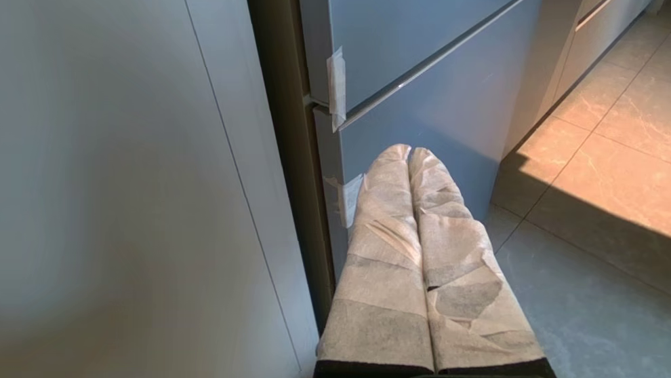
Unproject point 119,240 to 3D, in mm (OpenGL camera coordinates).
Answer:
(-230, -54, -491)

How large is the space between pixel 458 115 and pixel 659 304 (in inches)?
36.25

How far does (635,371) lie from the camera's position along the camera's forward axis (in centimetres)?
109.0

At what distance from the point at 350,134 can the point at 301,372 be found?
69.6 cm

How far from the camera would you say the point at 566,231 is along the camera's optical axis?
1404 millimetres

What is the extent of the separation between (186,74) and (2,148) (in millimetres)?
161

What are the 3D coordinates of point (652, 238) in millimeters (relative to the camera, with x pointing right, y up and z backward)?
(1013, -159, -1363)

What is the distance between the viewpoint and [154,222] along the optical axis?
51.2 cm

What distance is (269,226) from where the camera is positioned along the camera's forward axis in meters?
0.68

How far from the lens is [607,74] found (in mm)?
1992

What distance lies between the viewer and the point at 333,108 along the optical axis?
0.53 m

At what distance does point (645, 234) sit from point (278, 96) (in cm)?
136.1

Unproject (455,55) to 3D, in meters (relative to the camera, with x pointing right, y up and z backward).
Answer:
(0.190, 0.213, -0.699)

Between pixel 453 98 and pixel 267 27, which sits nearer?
pixel 267 27

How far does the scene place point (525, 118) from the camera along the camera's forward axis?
4.870 ft

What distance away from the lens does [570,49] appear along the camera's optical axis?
1.52 meters

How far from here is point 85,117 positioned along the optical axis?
399mm

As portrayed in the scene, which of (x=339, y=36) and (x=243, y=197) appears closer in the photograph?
(x=339, y=36)

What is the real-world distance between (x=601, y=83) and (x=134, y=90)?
210.1 cm

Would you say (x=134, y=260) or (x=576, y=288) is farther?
(x=576, y=288)

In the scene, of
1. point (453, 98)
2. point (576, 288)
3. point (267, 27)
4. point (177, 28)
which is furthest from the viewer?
point (576, 288)

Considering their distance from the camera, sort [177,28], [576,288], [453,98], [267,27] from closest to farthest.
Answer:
[177,28] → [267,27] → [453,98] → [576,288]

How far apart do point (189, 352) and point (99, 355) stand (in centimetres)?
15.2
